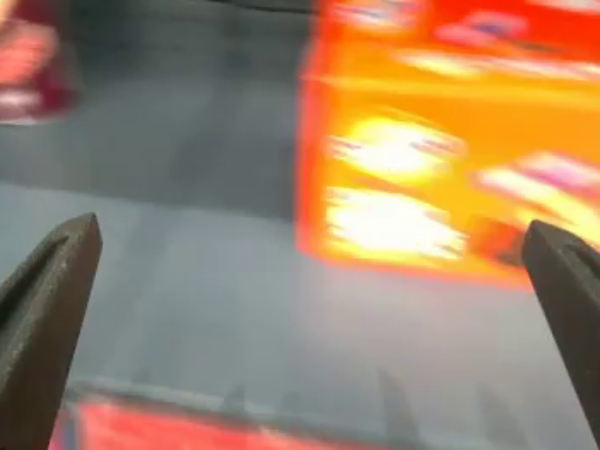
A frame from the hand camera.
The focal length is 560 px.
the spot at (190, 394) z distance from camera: 23.5 cm
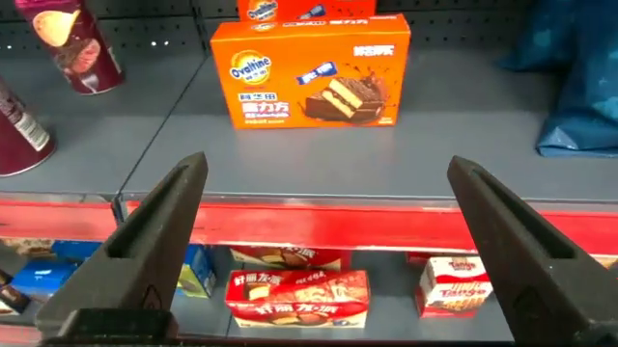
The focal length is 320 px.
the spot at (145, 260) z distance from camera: 7.5 cm
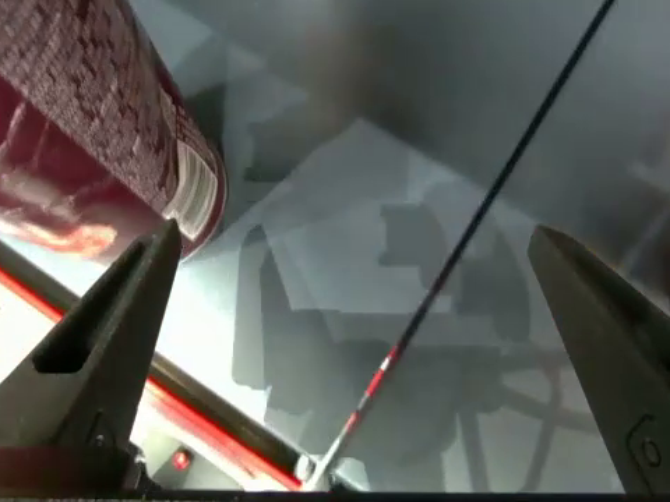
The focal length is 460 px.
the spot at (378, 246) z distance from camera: 17.1 cm
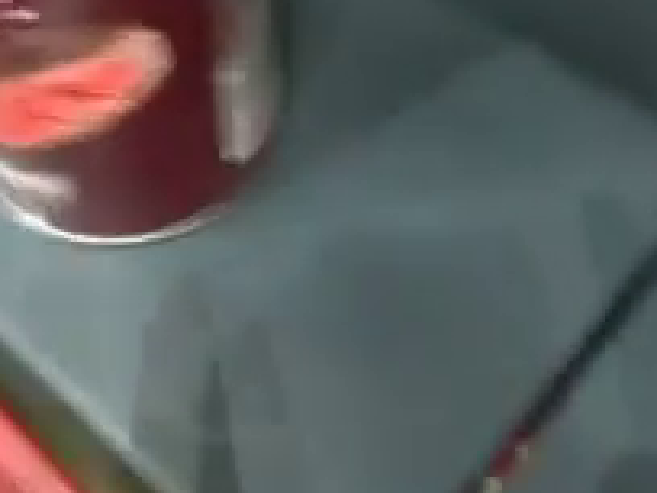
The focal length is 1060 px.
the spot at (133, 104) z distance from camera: 17.6 cm
